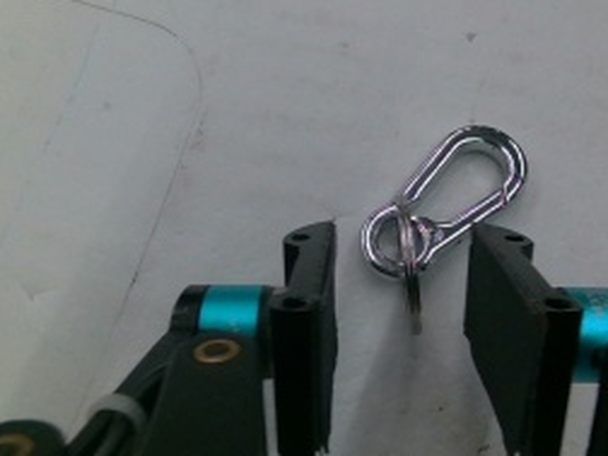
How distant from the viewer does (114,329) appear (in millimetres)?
127

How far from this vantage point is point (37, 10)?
161 mm

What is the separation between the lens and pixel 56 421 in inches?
4.77

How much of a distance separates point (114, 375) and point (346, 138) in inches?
3.16

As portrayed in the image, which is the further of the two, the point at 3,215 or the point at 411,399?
the point at 3,215

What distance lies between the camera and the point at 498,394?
3.30 inches

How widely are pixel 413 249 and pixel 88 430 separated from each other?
8.2cm

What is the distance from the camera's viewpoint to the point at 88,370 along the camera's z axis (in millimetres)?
124

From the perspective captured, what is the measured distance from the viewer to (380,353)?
118 mm

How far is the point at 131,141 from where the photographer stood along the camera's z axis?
143 mm

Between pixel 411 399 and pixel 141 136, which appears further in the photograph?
pixel 141 136

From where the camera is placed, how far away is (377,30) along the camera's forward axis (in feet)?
0.481

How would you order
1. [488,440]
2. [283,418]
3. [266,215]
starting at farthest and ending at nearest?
[266,215] > [488,440] > [283,418]

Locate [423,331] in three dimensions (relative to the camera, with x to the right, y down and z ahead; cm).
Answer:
(2.8, 2.4, 11.9)

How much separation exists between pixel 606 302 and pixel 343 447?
2.51 inches

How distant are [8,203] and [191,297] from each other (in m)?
0.083

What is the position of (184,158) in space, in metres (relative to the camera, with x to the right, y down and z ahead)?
(-0.031, -0.018, 0.140)

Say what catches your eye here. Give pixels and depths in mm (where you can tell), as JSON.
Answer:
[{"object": "key ring", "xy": [396, 244]}, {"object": "silver carabiner", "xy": [469, 179], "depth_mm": 130}]
